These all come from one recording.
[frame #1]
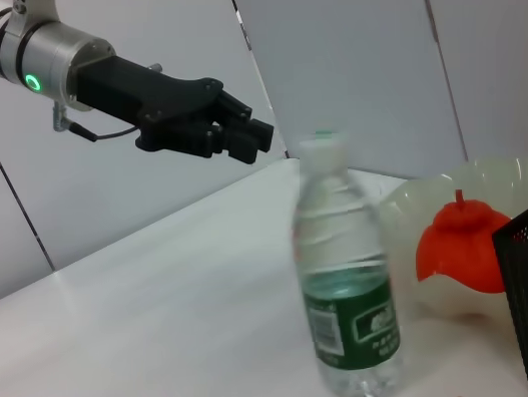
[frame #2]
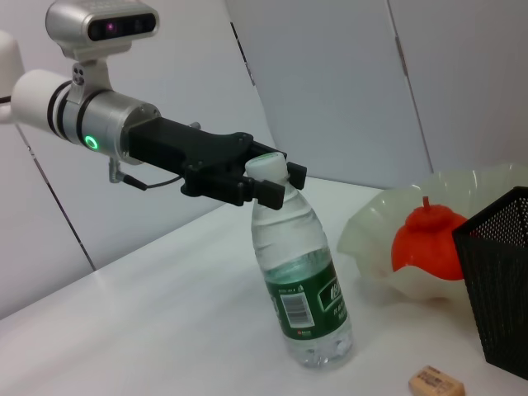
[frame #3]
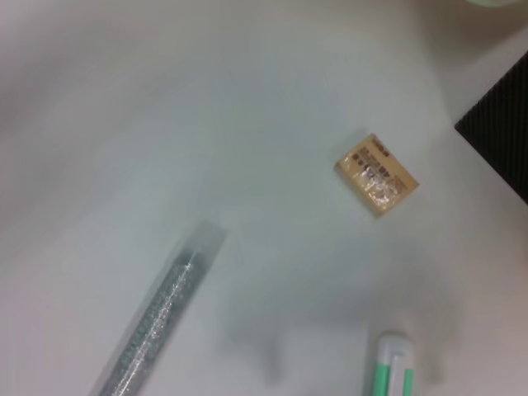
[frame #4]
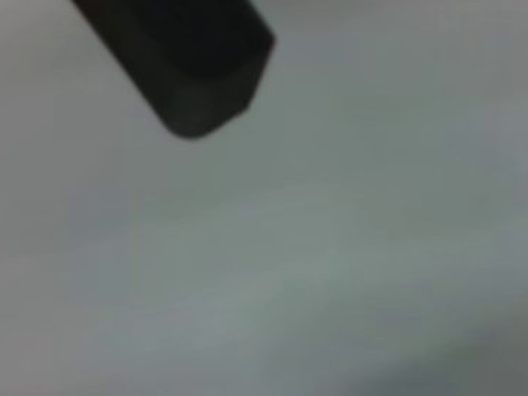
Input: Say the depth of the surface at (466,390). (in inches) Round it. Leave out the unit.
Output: 7
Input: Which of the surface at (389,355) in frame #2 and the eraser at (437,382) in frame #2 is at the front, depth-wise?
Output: eraser at (437,382) in frame #2
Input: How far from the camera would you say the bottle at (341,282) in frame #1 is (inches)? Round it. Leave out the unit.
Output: 15
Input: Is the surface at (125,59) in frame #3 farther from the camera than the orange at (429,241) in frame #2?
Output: No
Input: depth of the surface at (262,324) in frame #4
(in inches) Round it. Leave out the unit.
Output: 8
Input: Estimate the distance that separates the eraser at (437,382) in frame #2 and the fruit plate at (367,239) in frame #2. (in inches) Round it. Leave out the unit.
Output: 8
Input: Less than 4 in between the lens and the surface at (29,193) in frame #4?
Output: No
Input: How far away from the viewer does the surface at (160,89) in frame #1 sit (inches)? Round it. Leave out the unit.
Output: 17
